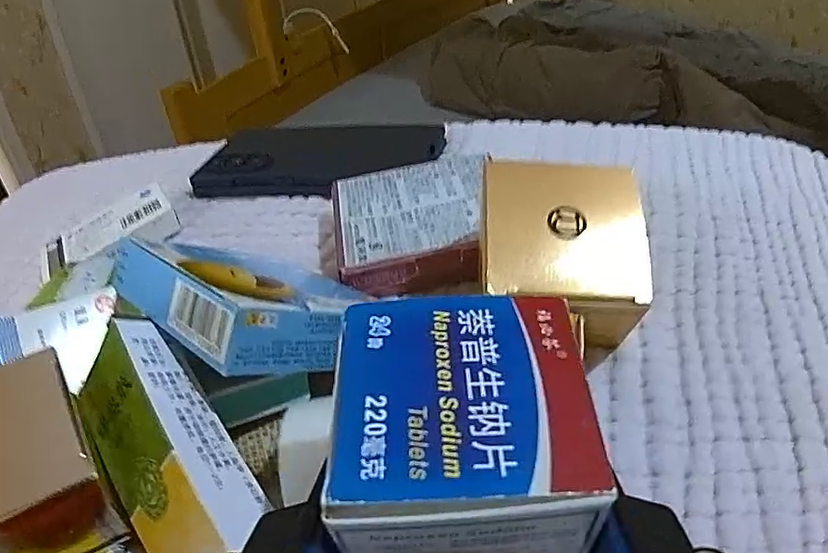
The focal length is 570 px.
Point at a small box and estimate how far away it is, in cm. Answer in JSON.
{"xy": [467, 493], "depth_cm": 8.0}
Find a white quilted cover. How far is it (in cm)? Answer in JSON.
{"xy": [775, 401], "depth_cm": 19.7}
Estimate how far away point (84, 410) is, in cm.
16.2
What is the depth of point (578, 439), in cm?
8.8
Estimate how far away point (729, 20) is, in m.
1.856
